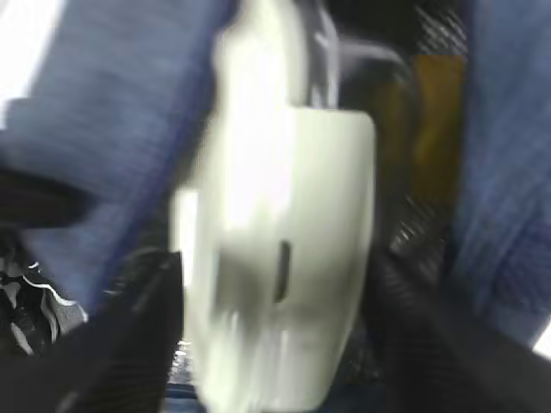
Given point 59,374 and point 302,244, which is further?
point 302,244

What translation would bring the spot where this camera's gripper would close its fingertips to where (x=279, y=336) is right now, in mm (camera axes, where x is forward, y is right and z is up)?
(-9, 2, -13)

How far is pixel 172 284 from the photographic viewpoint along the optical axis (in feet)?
0.354

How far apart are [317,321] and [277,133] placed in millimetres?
50

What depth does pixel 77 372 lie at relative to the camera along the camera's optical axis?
66mm

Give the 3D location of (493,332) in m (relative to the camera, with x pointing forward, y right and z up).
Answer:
(0.078, 0.040, -0.026)

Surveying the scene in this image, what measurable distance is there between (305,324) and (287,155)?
4.5 centimetres

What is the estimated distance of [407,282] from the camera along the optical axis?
96 millimetres

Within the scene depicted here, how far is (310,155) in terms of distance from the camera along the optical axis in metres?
0.102

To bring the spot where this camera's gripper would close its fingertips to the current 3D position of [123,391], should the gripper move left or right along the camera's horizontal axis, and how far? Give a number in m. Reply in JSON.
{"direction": "left", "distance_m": 0.027}

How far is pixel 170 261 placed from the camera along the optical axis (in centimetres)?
10.9

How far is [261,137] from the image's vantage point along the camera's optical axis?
0.343 ft

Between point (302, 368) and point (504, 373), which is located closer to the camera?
point (504, 373)

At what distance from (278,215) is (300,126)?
2.2cm

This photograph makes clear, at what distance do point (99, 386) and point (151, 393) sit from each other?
0.104 ft

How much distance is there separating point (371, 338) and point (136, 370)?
62 mm

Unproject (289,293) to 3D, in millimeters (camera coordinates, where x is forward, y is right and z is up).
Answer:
(108, 3, -26)

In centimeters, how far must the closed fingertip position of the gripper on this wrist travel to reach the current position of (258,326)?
1.4

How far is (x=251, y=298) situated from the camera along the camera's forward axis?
0.363ft

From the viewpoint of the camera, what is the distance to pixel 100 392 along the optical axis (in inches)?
2.61

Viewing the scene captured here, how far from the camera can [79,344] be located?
0.245 feet

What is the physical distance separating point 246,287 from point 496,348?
5.9 centimetres

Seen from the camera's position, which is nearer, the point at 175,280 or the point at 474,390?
the point at 474,390

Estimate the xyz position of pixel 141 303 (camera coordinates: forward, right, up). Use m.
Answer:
(0.089, -0.029, -0.024)
